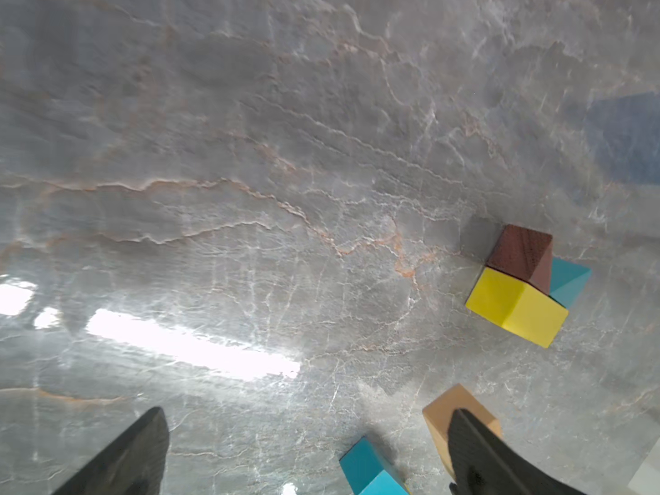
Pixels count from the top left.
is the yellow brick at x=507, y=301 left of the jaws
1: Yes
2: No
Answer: 2
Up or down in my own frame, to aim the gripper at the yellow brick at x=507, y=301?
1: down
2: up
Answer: 1
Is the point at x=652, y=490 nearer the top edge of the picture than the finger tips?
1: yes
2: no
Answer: 2
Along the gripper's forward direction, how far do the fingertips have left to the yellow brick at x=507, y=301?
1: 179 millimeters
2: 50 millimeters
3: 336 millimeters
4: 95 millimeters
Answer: 4
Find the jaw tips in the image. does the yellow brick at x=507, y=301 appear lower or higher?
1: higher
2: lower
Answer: 1
